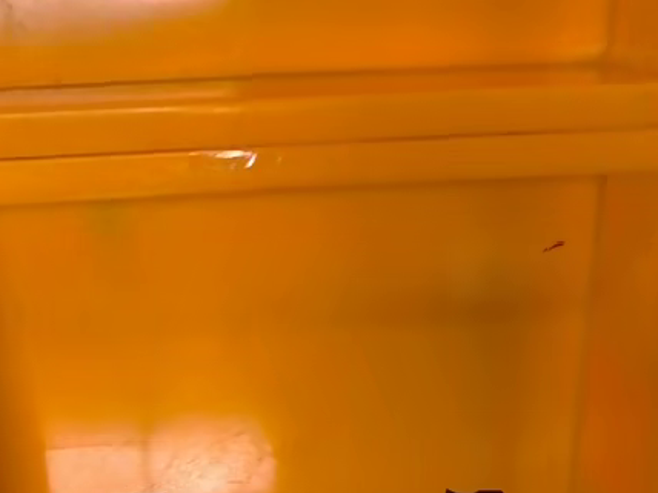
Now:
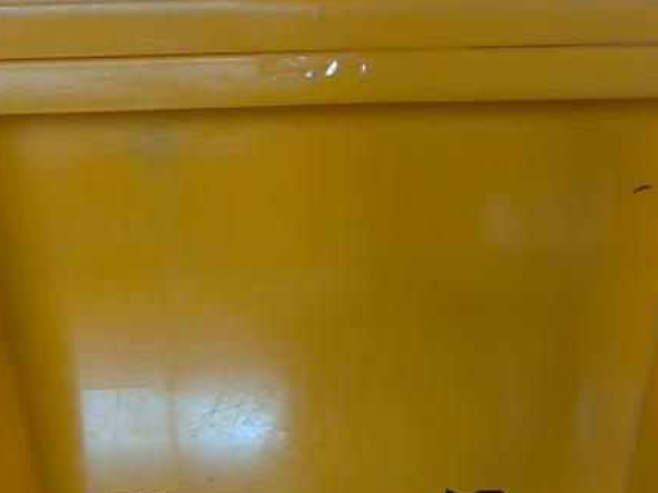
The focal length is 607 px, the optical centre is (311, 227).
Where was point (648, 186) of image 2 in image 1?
[561, 243]
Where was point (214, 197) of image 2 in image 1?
[165, 267]
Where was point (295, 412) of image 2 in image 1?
[250, 463]
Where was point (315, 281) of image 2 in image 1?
[263, 341]
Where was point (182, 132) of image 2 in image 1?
[133, 210]
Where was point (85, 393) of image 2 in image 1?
[49, 454]
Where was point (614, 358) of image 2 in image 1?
[543, 401]
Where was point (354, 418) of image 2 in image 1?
[305, 467]
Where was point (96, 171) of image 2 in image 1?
[55, 247]
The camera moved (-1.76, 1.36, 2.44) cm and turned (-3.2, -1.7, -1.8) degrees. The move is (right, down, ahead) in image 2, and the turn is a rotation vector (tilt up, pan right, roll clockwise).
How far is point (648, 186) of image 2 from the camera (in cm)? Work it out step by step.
Same point in image 1: (561, 243)
Lens distortion: small
With the camera's turn undone = (561, 243) rotated by (3.2, 1.7, 1.8) degrees = (582, 217)
Disparity in x = 582 - 648 = -66 px
Pixels from centre = 582 - 311 = 271 px
Depth = (focal length * move right - pixels from centre * move ahead) / disparity = (607 * (-1.76) - 271 * 2.44) / (-66) = (-1068.32 - 661.24) / (-66) = -1729.56 / (-66) = 26.2 cm
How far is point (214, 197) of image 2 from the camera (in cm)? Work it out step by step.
Same point in image 1: (165, 267)
Lens distortion: small
With the camera's turn undone = (165, 267) rotated by (3.2, 1.7, 1.8) degrees = (184, 229)
Disparity in y = 229 - 197 = 32 px
Pixels from centre = 229 - 227 = 2 px
Depth = (focal length * move down - pixels from centre * move ahead) / disparity = (607 * 1.36 - 2 * 2.44) / 32 = (825.52 - 4.88) / 32 = 820.64 / 32 = 25.6 cm
